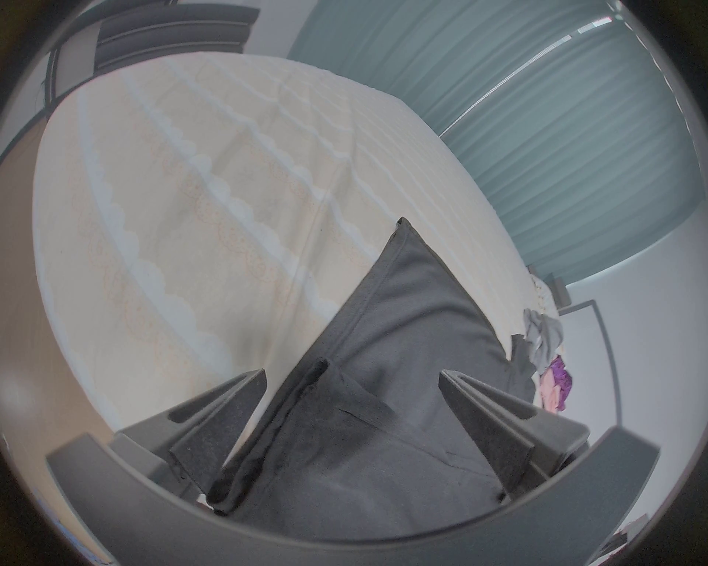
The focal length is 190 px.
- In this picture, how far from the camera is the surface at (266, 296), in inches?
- 4.6in
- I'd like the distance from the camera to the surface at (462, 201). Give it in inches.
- 19.8in
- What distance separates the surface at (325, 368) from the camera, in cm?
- 11.9cm
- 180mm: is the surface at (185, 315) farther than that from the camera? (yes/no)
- No
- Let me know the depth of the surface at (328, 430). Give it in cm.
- 10.3cm
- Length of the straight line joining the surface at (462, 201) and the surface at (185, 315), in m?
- 0.655m
